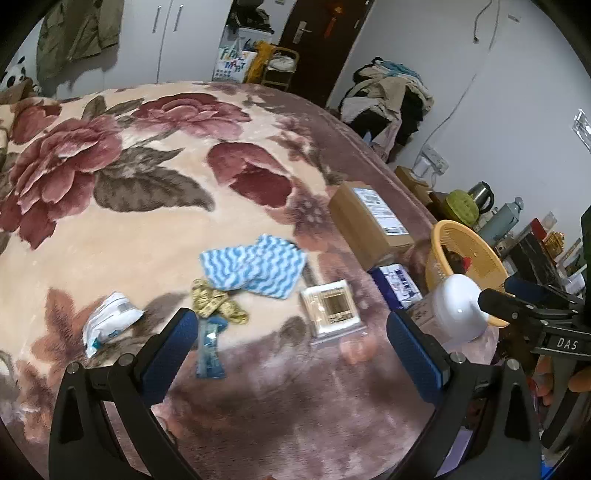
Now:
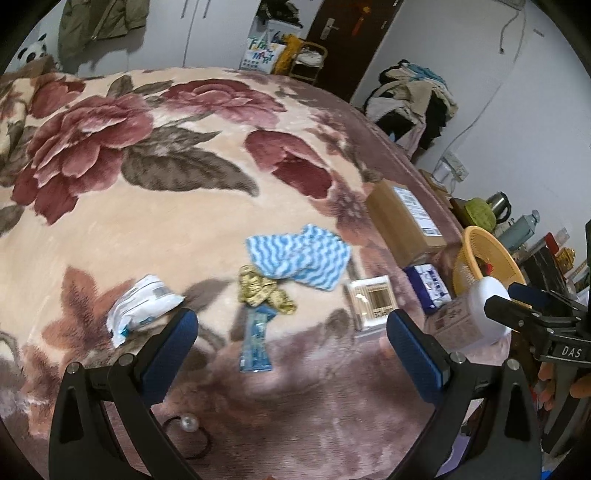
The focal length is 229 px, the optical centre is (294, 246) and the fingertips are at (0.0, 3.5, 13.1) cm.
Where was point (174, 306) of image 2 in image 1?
[135, 320]
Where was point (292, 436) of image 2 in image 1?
[251, 440]
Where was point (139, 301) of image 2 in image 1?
[106, 316]
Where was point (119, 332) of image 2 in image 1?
[90, 345]
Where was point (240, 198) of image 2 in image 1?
[197, 214]
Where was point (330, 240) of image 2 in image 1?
[283, 249]
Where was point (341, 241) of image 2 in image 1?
[296, 249]
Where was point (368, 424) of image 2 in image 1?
[329, 430]
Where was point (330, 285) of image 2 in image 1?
[283, 293]
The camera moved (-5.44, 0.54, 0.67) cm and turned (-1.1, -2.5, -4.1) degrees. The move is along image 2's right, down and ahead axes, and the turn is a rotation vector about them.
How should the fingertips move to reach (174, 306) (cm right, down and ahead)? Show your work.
Match in image 1: (135, 320)
Lens distortion: too large to triangulate
Depth ≈ 21.4 cm
Right of the camera ≈ -12.9 cm
Down from the camera ≈ 6.4 cm
Offset = (right, down, depth) - fingertips = (-12.9, 6.4, 21.4) - (0.0, 3.5, 13.1) = (-12.9, 2.9, 8.3) cm
Between the fingers? no
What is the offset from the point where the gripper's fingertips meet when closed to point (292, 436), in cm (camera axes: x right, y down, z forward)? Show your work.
Match in image 1: (251, 440)
Lens distortion: too large to triangulate
Depth ≈ 18.8 cm
Right of the camera ≈ -0.2 cm
Down from the camera ≈ 21.0 cm
Offset = (right, down, depth) - fingertips = (-0.2, 21.0, 18.8) - (0.0, 3.5, 13.1) = (-0.2, 17.5, 5.7) cm
Between the fingers? no
